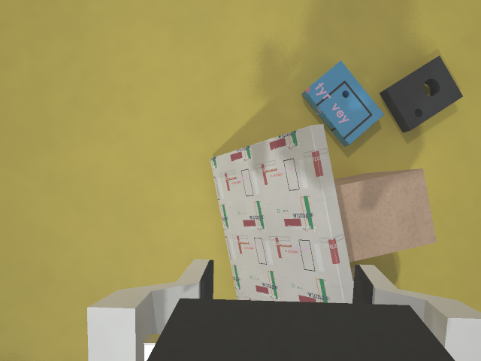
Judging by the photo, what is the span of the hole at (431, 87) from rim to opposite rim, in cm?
1.6
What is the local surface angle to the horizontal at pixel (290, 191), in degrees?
60
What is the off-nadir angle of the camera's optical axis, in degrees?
2
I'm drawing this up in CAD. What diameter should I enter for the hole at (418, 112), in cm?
0.7
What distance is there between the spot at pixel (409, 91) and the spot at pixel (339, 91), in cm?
6.4
